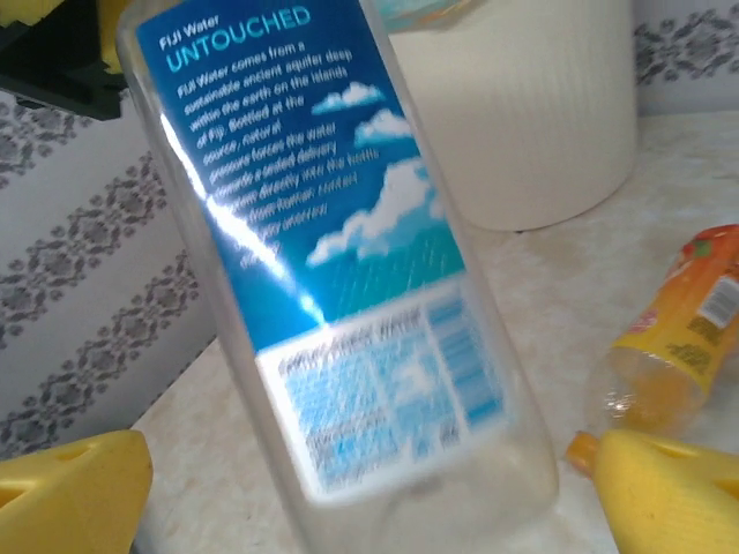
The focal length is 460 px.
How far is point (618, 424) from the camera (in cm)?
28.1
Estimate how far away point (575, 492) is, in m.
0.30
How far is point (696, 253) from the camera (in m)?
0.32
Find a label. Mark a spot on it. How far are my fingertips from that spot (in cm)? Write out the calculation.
Where the fingertips would meet: pixel (372, 453), depth: about 9.3 cm
Label: pixel (289, 129), depth: about 7.8 cm
Ahead = object depth - fingertip depth = 7.8 - 9.3 = -1.5 cm
Right of the fingertips: about -1.5 cm
Down from the fingertips: about -6.2 cm
Distance = sqrt(ahead^2 + right^2 + down^2) = sqrt((-1.5)^2 + (-1.5)^2 + (-6.2)^2) = 6.6 cm
